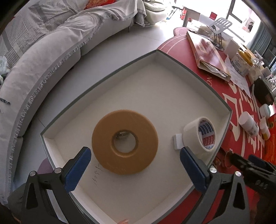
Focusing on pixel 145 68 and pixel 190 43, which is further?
pixel 190 43

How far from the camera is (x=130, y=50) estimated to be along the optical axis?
3.087ft

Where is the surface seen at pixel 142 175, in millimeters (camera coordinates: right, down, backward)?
(10, 82, -133)

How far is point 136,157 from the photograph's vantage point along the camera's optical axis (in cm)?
12.4

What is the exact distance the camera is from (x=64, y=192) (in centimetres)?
4.3

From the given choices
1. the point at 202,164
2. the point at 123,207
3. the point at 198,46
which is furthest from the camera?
the point at 198,46

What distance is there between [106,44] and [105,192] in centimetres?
131.5

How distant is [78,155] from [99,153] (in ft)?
0.130

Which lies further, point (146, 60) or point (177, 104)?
point (146, 60)

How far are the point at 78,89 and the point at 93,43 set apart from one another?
41.6 cm

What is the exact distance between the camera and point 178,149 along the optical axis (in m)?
0.147

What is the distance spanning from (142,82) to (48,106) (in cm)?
85.7

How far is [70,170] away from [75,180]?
0.50 inches

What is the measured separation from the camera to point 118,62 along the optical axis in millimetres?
856

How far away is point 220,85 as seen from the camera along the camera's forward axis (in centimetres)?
21.1

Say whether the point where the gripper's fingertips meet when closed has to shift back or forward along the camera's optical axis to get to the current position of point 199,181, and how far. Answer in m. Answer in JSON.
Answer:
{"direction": "back", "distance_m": 0.069}

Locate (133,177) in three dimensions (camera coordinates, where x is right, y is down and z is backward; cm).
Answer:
(-0.3, 8.3, -13.2)

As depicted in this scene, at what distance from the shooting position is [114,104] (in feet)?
0.581

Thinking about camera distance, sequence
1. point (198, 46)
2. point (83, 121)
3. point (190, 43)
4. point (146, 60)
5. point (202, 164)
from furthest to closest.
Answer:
point (190, 43) > point (198, 46) > point (146, 60) > point (83, 121) > point (202, 164)

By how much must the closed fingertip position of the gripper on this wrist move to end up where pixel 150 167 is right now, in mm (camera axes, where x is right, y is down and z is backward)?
(22, 36, -7)

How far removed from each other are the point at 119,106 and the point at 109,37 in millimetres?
1372

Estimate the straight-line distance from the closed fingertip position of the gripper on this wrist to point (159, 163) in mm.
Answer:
48

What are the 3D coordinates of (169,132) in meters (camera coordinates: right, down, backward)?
(0.053, 0.023, -0.159)

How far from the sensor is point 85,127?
0.525 feet

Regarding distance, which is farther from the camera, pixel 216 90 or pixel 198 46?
pixel 198 46

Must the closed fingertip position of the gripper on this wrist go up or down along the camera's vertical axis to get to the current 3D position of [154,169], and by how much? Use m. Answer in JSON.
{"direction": "down", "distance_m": 0.039}

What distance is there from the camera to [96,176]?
0.131 meters
